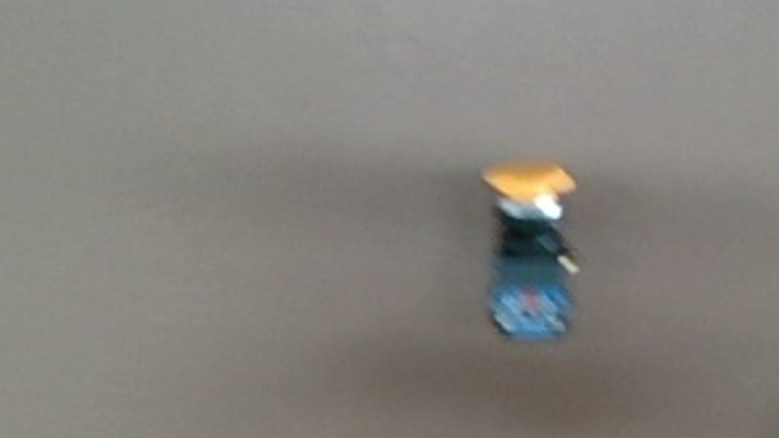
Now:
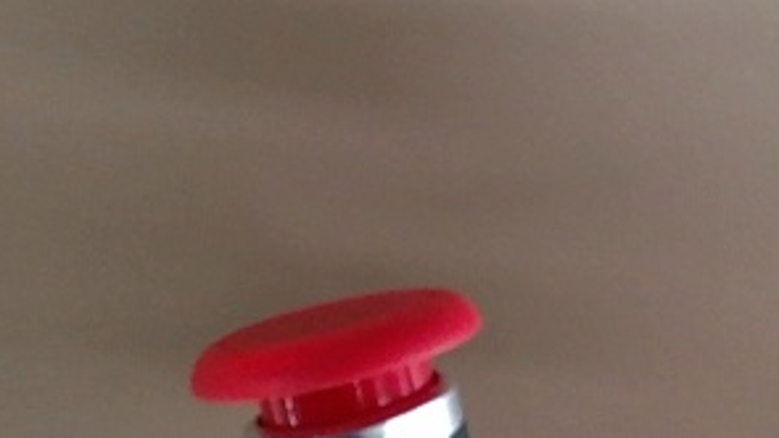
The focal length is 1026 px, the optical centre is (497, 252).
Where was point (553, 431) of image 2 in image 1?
[176, 232]
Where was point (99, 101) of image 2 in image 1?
out of view
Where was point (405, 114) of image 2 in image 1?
[42, 12]
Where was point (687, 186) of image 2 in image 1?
[234, 48]
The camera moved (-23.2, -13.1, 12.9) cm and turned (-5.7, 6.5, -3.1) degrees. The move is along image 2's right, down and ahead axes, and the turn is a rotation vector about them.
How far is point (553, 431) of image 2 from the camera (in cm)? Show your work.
Match in image 1: (176, 232)
Lens distortion: small
With the camera's turn undone = (176, 232) rotated by (5.7, -6.5, 3.1) degrees = (44, 105)
Disparity in x = 44 − 553 = -509 px
Pixels from centre = 44 − 497 = -453 px
Depth = (focal length × move right − pixels from centre × move ahead) ÷ disparity = (1026 × (-23.2) − (-453) × 12.9) ÷ (-509) = (-23803.2 − (-5843.7)) ÷ (-509) = -17959.5 ÷ (-509) = 35.3 cm
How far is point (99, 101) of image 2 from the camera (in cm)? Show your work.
Match in image 1: out of view, so can't triangulate
Depth ≈ 30.3 cm
